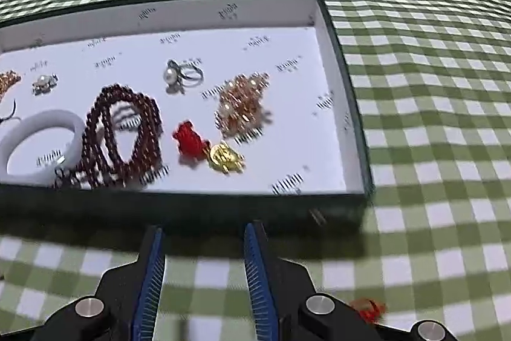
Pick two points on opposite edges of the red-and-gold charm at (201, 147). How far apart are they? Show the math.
True span ≈ 4.2 cm
Edges: (175, 132), (240, 171)
Span in the image = √((240 − 175)² + (171 − 132)²) = 76 px
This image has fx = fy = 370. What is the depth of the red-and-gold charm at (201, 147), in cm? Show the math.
Depth = focal length × true span ÷ span in the image = 370 × 4.2 ÷ 76 = 20.4 cm
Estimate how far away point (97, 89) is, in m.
0.274
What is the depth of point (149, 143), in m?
0.210
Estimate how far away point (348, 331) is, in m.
0.065
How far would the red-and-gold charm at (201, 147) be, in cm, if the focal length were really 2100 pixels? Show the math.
Depth = focal length × true span ÷ span in the image = 2100 × 4.2 ÷ 76 = 116.1 cm
